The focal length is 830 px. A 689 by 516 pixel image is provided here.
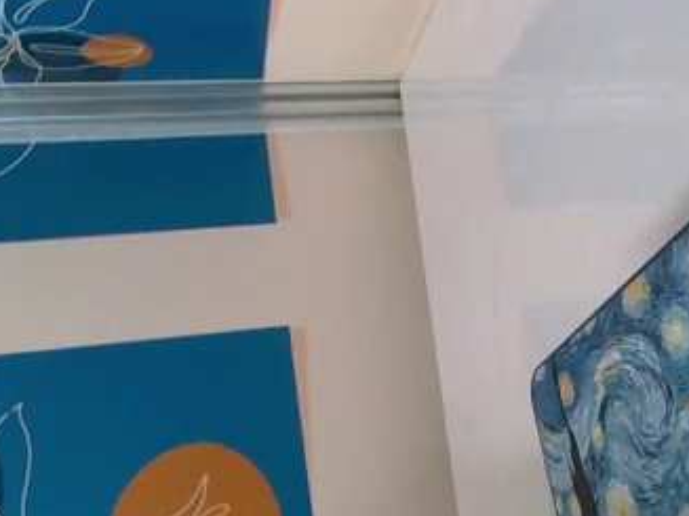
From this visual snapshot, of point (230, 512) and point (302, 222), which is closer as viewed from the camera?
point (230, 512)

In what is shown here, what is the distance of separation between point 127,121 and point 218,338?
0.230m

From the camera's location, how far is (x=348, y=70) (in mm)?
861

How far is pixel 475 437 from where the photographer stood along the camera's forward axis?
2.220ft

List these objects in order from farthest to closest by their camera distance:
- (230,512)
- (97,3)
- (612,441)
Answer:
(230,512) > (97,3) > (612,441)

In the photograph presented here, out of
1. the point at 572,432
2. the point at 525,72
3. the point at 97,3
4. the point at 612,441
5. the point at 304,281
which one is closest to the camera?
the point at 612,441

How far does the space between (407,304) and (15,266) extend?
14.89 inches

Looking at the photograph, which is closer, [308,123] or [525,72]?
[525,72]

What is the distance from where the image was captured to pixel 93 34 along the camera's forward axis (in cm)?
76.4

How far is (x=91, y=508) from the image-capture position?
30.86 inches

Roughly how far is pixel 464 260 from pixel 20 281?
431 mm

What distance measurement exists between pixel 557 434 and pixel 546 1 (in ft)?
0.899

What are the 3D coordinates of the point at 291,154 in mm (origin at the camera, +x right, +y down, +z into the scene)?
(-52, -105, 893)

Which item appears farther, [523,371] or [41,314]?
[41,314]

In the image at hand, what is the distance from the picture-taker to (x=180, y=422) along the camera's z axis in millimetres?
813

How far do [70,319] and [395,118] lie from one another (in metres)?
0.383

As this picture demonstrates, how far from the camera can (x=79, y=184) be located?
85.9cm

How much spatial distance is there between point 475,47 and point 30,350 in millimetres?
500

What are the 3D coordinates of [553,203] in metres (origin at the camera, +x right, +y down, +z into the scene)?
(0.125, -0.033, 0.490)

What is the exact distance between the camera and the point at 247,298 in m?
0.851

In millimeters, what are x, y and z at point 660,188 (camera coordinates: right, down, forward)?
(143, -32, 366)

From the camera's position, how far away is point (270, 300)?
85.2 cm

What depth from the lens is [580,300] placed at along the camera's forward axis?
45.6cm
